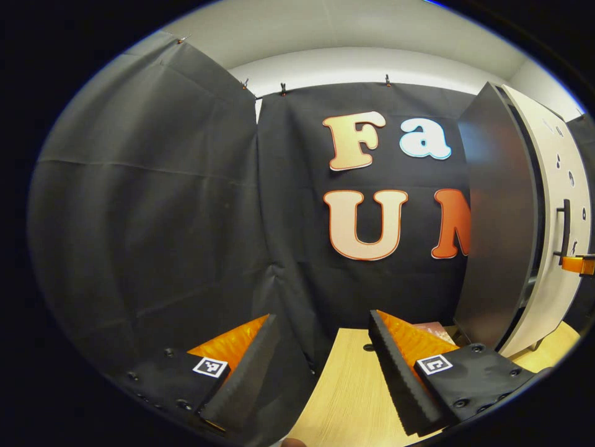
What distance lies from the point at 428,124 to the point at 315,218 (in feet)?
2.483

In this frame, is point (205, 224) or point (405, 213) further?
point (405, 213)

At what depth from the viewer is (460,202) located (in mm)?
607

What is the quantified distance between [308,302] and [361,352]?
0.413 meters

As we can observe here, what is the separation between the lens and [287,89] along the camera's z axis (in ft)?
2.960

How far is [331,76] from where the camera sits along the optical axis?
829 millimetres

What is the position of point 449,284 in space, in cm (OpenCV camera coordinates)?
(64.8, 30.1, 63.4)

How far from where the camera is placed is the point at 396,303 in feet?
2.453

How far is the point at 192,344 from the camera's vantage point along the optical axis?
42.8cm

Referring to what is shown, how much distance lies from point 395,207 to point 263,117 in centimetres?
82.8

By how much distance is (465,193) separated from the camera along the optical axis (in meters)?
0.605

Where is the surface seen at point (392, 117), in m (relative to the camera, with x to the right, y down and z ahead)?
(0.428, -0.570, 0.728)

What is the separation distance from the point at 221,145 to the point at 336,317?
40.37 inches

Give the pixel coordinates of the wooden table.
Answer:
[347,385]

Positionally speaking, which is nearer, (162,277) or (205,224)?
(162,277)

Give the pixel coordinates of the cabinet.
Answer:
(496, 217)

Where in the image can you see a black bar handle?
(566, 230)

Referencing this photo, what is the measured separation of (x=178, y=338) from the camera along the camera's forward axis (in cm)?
39.6

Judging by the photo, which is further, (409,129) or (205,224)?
(409,129)

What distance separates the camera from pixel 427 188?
2.235 ft

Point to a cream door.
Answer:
(555, 186)
